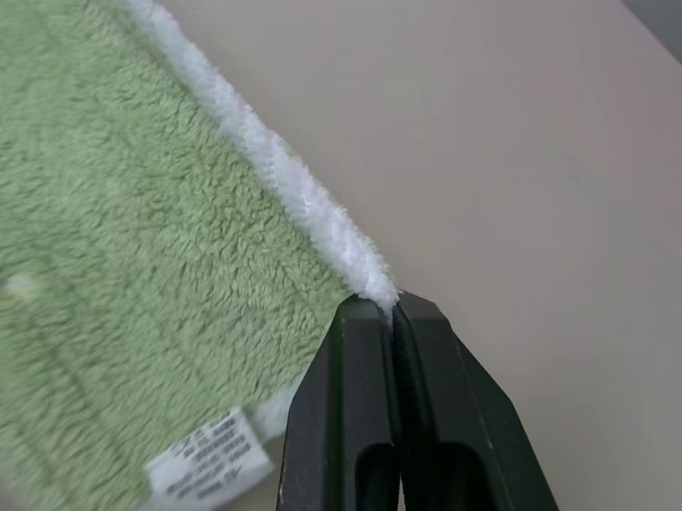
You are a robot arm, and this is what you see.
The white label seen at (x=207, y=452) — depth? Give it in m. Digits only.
0.092
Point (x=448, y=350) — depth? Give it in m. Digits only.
0.071
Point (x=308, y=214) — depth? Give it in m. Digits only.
0.102
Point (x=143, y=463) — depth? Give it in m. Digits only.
0.094
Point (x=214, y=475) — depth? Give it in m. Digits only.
0.091
